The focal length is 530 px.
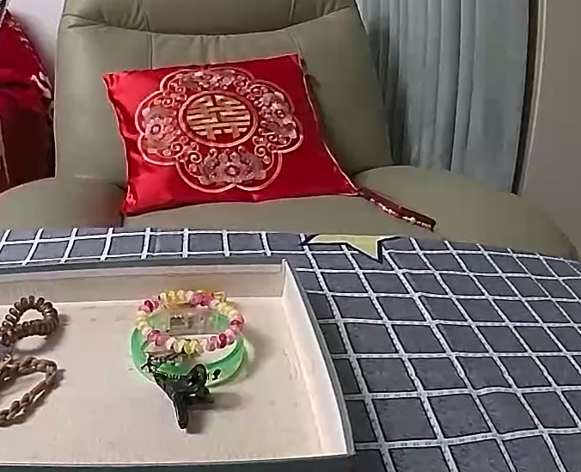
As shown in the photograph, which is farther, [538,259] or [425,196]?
[425,196]

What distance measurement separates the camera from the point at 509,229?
0.81 m

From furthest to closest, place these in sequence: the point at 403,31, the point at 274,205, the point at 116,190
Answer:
1. the point at 403,31
2. the point at 116,190
3. the point at 274,205

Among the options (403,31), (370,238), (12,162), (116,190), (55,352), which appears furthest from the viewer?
(403,31)

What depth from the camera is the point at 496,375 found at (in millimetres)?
357

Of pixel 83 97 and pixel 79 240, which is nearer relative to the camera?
pixel 79 240

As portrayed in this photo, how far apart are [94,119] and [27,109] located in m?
0.37

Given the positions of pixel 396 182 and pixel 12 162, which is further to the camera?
pixel 12 162

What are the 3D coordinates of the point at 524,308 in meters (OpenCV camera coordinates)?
(0.220, 0.054, 0.456)

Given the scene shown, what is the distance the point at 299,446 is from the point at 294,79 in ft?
3.12

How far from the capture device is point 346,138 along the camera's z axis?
1.20m

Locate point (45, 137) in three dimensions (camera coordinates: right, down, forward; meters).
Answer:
(-0.665, -0.306, 1.365)

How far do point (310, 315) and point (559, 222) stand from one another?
1.03m

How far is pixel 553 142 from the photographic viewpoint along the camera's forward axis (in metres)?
1.07

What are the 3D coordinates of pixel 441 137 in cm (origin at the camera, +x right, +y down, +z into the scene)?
(36.0, -24.4, 121.0)

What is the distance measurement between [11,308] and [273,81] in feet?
2.75

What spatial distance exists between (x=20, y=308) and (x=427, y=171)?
888 mm

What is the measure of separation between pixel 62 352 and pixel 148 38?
99.3cm

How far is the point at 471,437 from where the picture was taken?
294 millimetres

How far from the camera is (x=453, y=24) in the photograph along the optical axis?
1087 millimetres

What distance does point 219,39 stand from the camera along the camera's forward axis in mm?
1181

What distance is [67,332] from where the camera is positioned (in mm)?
352

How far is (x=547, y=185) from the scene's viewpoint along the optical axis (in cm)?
110.2
